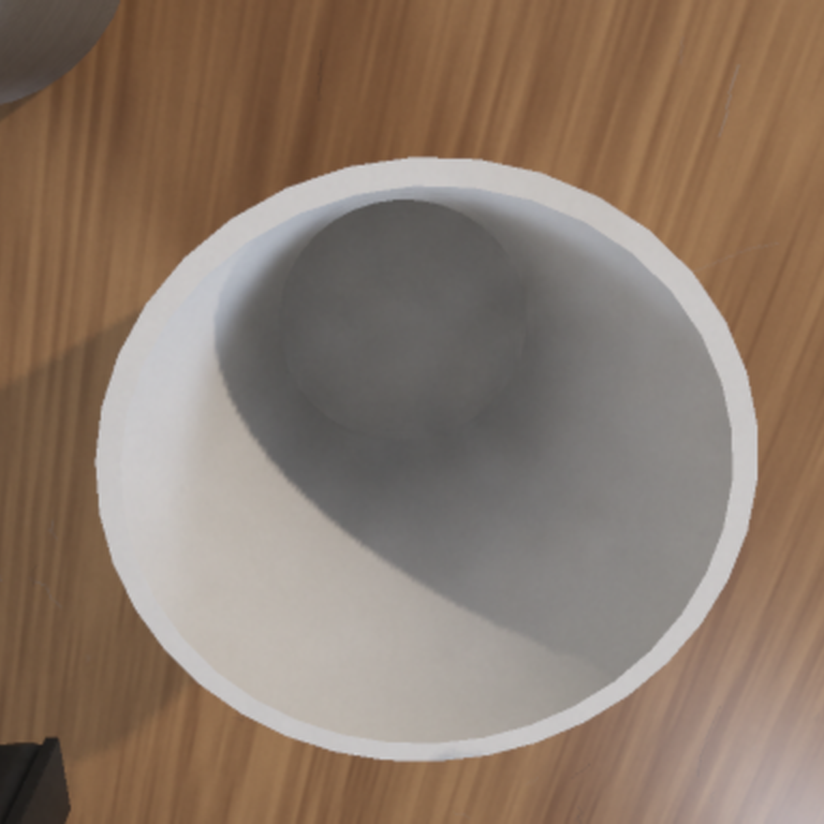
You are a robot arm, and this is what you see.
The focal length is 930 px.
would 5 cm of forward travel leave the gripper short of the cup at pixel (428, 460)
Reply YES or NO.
YES.
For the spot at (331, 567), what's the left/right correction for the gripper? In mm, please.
Left by 18 mm.
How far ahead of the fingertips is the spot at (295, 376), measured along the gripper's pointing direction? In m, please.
About 0.115 m.
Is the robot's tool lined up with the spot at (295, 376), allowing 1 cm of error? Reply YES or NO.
NO.
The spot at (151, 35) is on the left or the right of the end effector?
Left.
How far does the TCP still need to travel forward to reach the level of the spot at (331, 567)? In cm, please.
About 6.8 cm.
